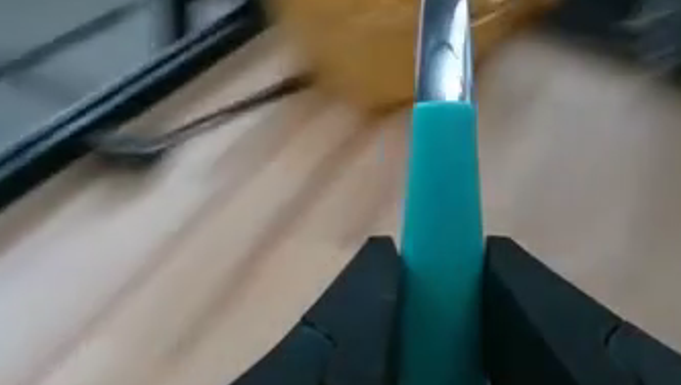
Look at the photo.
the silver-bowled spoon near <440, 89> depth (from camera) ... 11 centimeters.
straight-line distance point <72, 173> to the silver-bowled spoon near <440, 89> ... 34 centimeters.
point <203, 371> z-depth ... 30 centimeters.
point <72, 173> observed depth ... 40 centimeters.
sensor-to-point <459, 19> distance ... 11 centimeters.
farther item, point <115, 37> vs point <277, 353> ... Point <115, 37>.
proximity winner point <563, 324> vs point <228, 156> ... Point <563, 324>.
